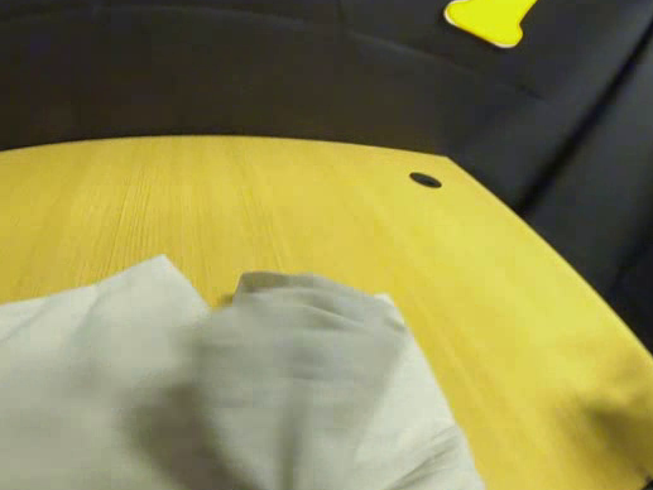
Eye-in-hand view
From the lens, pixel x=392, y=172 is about 62 cm away.
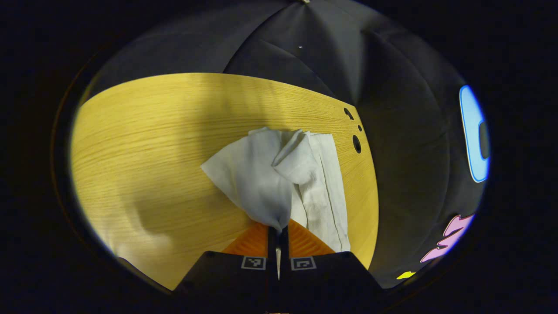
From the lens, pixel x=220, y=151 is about 13 cm away.
